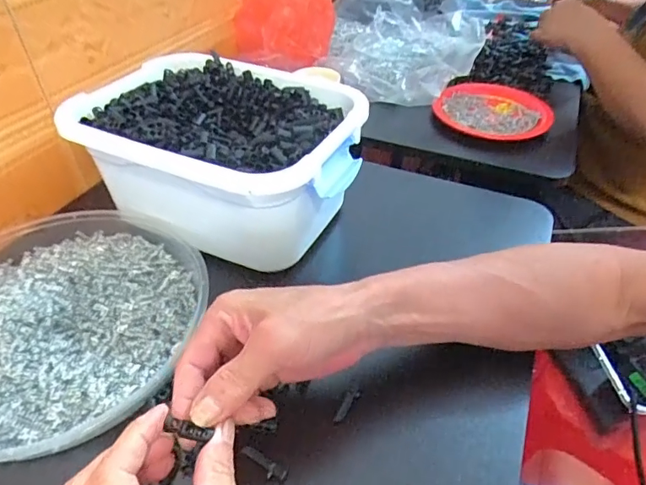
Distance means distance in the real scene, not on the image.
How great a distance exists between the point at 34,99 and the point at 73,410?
0.31m

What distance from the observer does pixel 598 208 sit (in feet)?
2.54

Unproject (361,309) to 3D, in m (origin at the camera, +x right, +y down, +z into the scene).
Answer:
(0.025, 0.043, 0.305)

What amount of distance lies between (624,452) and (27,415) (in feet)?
2.19

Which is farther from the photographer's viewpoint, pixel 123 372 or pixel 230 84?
pixel 230 84

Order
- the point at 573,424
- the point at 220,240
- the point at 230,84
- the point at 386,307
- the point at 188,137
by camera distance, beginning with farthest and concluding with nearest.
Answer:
1. the point at 573,424
2. the point at 230,84
3. the point at 220,240
4. the point at 188,137
5. the point at 386,307

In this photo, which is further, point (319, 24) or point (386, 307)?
point (319, 24)

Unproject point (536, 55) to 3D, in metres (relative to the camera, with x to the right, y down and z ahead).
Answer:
(0.387, -0.338, 0.840)

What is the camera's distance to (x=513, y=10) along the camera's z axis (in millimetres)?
1008

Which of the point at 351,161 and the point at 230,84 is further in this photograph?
the point at 230,84

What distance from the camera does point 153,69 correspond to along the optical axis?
1.668 ft

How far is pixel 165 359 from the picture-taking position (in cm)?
36.5

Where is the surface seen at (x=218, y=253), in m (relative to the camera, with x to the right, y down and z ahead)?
(-0.099, 0.010, 0.464)

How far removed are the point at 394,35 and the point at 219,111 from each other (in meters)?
0.43

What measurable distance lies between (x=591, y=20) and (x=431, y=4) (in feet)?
1.48

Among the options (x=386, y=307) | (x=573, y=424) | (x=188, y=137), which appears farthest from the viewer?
(x=573, y=424)

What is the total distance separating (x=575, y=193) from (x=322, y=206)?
1.730 ft

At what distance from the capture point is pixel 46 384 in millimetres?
347

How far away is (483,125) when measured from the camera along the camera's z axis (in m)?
0.68

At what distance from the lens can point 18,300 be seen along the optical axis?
1.214 ft

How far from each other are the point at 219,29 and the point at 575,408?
737 mm

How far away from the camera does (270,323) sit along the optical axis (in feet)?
0.93

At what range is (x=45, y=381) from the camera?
348 mm
